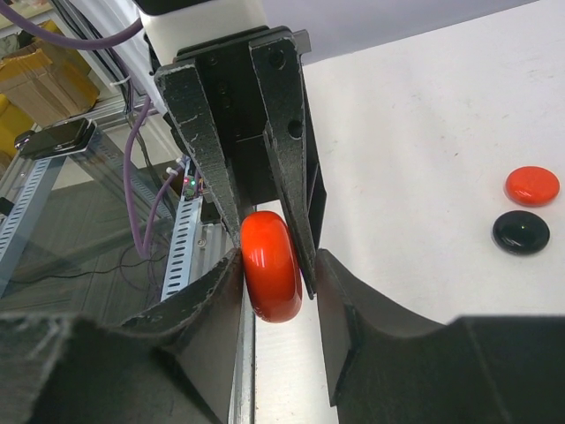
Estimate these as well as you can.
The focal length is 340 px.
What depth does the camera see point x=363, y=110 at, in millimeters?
535 mm

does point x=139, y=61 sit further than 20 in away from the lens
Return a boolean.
False

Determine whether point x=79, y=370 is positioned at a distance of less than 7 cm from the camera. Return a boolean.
True

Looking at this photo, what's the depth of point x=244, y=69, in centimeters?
17.1 cm

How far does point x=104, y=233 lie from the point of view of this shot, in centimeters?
64.1 cm

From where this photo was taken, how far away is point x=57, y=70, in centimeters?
72.0 cm

